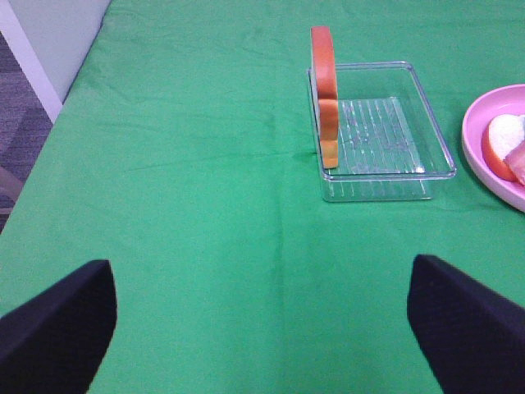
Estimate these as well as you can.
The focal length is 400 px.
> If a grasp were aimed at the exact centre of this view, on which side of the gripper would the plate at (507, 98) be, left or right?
right
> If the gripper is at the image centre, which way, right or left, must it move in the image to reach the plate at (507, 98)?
right
